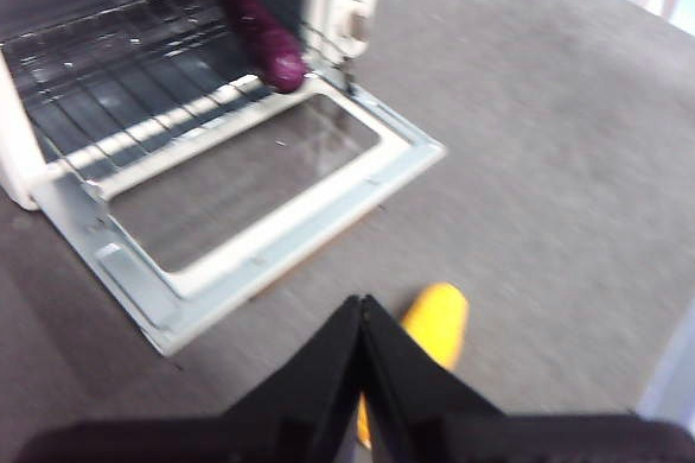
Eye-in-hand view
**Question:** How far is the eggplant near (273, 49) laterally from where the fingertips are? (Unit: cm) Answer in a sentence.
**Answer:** The left-right offset of the eggplant near (273, 49) with respect to the end effector is 7.2 centimetres to the left.

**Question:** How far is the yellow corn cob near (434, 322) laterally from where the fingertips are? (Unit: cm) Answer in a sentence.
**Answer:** The left-right offset of the yellow corn cob near (434, 322) with respect to the end effector is 5.1 centimetres to the right.

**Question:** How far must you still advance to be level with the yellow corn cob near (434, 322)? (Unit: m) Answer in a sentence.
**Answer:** Ignoring sideways offset, the yellow corn cob near (434, 322) is ahead of the fingertips along the gripper's axis by 0.221 metres.

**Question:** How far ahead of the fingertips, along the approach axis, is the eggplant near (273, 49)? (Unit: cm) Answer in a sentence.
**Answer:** The fingertips would draw even with the eggplant near (273, 49) after a forward move of 35.1 centimetres.

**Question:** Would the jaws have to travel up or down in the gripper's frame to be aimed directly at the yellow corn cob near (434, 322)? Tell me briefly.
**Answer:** It's down.

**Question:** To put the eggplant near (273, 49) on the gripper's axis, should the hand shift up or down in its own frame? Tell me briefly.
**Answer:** The gripper should go up.

